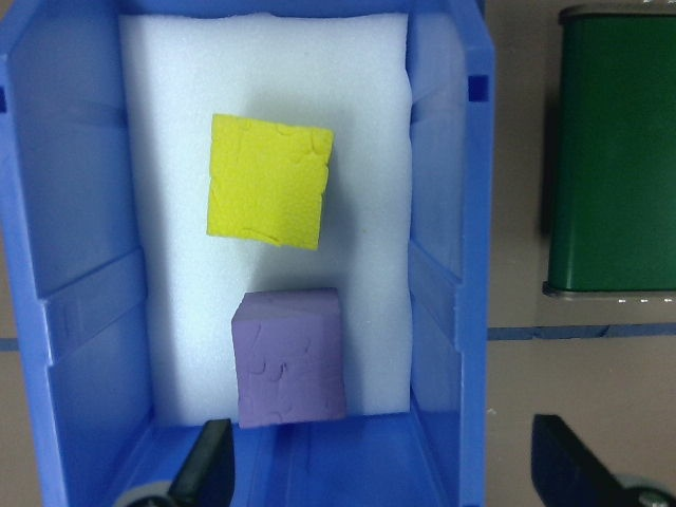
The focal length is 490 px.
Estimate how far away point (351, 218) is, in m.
0.310
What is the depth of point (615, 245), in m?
0.277
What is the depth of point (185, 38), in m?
0.288
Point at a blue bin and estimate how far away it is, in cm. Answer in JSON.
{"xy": [67, 195], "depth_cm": 23.2}
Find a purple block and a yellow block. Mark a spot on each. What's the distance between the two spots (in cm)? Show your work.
Purple block: pixel (287, 333), depth ≈ 25.9 cm
Yellow block: pixel (268, 166), depth ≈ 24.2 cm
Gap across the image ≈ 8.6 cm
Depth gap = 25.9 - 24.2 = 1.7 cm
Straight-line distance = √(gap across the image² + depth gap²) = √(8.6² + 1.7²) = 8.8 cm
